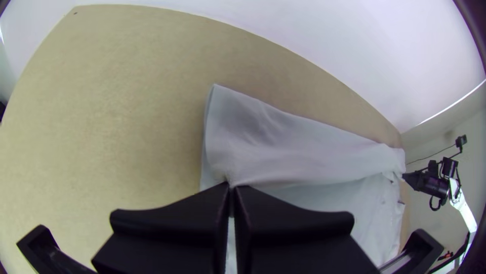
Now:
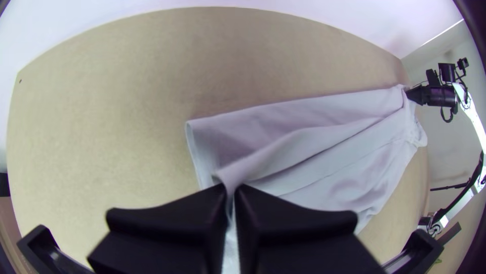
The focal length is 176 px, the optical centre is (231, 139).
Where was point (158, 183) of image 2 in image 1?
[167, 136]
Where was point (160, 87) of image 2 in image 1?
[198, 69]
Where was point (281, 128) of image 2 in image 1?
[283, 137]
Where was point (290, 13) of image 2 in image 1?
[312, 62]
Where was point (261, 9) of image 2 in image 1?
[290, 50]
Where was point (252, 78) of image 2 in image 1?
[270, 93]
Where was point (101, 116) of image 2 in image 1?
[142, 68]
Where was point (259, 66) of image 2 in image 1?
[277, 88]
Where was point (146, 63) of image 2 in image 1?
[193, 49]
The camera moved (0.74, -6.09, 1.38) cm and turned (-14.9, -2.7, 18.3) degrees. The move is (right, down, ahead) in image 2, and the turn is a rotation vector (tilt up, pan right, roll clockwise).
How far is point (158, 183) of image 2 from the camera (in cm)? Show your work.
Same point in image 1: (167, 136)
Lens distortion: too large to triangulate
Depth by eye ≈ 13.6 cm
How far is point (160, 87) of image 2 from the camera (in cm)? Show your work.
Same point in image 1: (198, 69)
Lens distortion: too large to triangulate
Depth by eye ≈ 15.1 cm
